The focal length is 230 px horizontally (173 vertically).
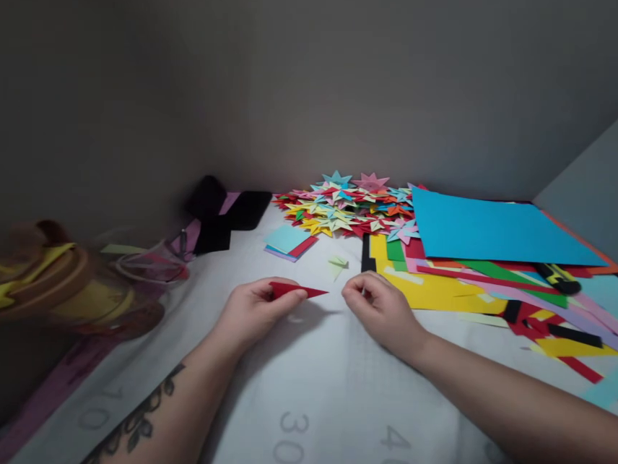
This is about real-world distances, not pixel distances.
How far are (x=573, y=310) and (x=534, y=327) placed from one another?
7.8 cm

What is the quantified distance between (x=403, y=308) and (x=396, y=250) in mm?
180

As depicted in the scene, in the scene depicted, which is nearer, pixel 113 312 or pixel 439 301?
pixel 113 312

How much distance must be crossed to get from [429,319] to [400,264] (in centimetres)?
11.3

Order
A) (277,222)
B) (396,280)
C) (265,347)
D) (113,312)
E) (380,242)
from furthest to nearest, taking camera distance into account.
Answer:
(277,222), (380,242), (396,280), (265,347), (113,312)

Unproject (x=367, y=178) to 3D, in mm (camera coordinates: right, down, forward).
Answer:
(137, -163, 505)

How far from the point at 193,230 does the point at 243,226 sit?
101 mm

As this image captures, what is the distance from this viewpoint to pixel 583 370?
0.847 ft

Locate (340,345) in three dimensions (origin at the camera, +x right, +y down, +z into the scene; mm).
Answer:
(42, 192, 299)

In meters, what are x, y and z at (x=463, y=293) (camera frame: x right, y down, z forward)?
(0.237, 0.124, 0.337)

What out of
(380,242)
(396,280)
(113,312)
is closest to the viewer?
(113,312)

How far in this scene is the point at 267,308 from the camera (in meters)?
0.26

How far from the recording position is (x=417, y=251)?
39.8 cm

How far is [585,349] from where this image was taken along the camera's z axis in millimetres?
272

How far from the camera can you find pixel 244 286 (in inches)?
11.10

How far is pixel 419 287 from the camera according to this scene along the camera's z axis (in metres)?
0.35

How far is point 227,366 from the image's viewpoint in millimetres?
250

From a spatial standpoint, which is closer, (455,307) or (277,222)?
(455,307)

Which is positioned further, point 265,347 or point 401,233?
point 401,233

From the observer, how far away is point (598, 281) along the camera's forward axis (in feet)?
1.11

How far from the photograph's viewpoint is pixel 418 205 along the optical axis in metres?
0.44

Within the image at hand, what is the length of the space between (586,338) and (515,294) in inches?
3.67

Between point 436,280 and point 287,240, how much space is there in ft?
0.90
